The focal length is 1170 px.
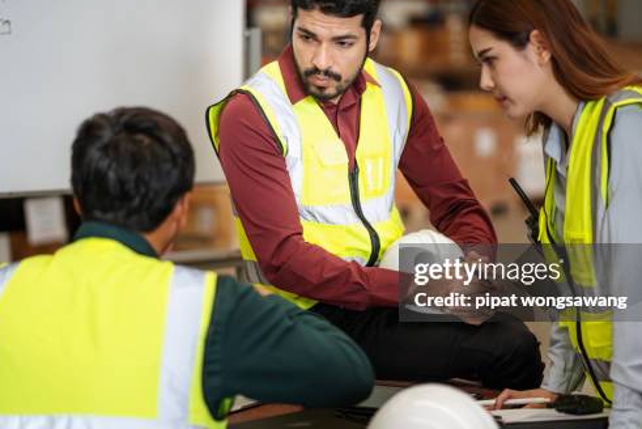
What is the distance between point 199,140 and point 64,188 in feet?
1.74

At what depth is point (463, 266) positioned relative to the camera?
3.11 m

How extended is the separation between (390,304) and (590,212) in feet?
2.35

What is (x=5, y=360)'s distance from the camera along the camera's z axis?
6.37 feet

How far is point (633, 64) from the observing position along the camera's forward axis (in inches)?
379

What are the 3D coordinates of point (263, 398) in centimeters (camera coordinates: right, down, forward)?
(-10, 31, 198)

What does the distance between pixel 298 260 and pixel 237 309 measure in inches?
41.2

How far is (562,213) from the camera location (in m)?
2.77

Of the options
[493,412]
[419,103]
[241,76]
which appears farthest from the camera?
[241,76]

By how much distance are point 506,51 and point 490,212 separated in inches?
226

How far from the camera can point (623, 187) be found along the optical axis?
2471 millimetres

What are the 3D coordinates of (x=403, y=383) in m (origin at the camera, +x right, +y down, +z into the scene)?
(0.22, 0.46, 3.17)

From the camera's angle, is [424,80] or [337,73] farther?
[424,80]

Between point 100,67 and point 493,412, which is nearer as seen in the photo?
point 493,412

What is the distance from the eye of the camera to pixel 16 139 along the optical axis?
365cm

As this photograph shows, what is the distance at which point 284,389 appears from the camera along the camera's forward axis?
1969mm

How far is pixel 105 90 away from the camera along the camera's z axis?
382 centimetres

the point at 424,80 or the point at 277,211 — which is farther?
the point at 424,80

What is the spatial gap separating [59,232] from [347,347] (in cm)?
307

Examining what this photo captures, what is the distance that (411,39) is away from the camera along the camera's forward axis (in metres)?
8.48

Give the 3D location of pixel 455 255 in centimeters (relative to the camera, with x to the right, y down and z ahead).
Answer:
(37, 11, 319)

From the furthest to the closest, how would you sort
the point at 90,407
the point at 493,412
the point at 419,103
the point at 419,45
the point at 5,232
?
1. the point at 419,45
2. the point at 5,232
3. the point at 419,103
4. the point at 493,412
5. the point at 90,407

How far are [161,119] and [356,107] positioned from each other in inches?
52.5
